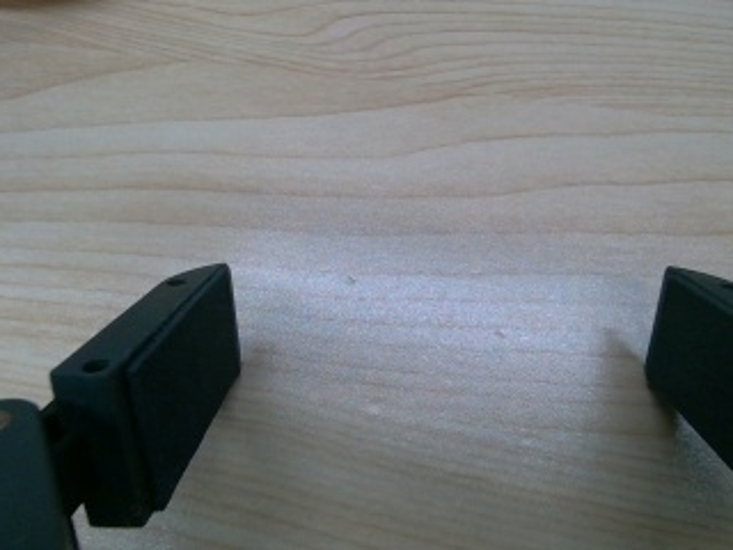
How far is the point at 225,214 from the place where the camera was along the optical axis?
118mm

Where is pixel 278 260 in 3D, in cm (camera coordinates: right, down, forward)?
(-1.9, -0.3, 11.2)

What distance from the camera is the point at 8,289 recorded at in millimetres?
113

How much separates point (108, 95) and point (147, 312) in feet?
0.313

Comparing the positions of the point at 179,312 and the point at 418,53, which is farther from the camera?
the point at 418,53

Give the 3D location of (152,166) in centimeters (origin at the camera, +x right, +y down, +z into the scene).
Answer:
(-5.2, -2.7, 12.6)

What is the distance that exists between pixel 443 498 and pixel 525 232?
59 mm

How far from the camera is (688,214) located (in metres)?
0.110

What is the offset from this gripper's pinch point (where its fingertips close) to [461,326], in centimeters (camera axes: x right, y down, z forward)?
(0.3, 0.4, -1.0)

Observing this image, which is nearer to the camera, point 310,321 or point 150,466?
point 150,466

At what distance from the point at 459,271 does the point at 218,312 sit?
0.051 metres

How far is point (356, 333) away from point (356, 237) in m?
0.023

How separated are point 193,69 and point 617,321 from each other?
127 millimetres

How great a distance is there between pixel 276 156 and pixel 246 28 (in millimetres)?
50

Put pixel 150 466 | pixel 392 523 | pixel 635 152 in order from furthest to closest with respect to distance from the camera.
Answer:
pixel 635 152 > pixel 392 523 > pixel 150 466

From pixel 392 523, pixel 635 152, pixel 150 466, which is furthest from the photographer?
pixel 635 152

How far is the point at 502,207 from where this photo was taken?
4.50 inches

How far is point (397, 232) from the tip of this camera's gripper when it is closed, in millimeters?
19

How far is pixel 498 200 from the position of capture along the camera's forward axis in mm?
115

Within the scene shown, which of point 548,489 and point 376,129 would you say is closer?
point 548,489

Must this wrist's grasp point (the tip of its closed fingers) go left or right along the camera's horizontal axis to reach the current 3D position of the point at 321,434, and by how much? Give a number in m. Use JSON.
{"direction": "left", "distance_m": 0.025}

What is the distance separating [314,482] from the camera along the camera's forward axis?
9.0cm

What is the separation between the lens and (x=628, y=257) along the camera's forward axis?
106 mm

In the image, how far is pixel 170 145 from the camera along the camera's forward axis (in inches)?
5.08

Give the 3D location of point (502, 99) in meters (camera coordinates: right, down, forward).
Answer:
(0.036, -0.047, 0.130)

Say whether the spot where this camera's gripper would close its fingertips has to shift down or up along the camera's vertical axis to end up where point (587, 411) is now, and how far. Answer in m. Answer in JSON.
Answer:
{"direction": "down", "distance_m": 0.020}

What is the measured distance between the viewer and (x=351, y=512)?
87 mm
